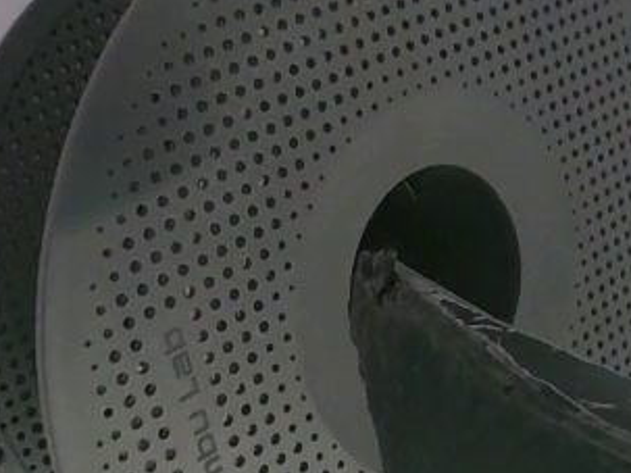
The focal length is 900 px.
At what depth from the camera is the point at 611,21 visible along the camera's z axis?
24.6 cm

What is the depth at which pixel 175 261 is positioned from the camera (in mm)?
170

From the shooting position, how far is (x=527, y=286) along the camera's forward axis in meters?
0.234

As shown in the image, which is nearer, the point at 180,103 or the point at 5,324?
the point at 180,103

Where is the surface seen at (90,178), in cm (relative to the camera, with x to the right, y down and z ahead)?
(-4.1, -1.0, 15.8)

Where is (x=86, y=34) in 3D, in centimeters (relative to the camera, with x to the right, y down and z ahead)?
(-5.7, -5.1, 21.7)

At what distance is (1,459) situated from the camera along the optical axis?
8.49 inches

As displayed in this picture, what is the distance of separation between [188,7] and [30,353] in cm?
9.9

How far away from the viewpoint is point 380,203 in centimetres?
20.4

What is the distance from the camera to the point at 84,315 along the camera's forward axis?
159mm

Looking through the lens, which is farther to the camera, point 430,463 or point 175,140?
point 175,140

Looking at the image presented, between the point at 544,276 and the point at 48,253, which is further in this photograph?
the point at 544,276

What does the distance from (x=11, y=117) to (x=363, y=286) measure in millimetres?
104

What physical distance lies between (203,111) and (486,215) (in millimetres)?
85

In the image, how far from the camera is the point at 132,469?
6.61 inches

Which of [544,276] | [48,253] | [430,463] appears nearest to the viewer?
[430,463]

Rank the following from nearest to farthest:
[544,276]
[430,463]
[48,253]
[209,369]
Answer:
[430,463]
[48,253]
[209,369]
[544,276]

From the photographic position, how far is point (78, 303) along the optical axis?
0.158 m

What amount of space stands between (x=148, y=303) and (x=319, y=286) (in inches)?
1.60

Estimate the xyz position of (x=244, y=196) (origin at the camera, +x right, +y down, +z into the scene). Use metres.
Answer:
(-0.014, -0.008, 0.179)

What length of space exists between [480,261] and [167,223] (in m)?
0.091

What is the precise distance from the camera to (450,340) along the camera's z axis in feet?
0.373
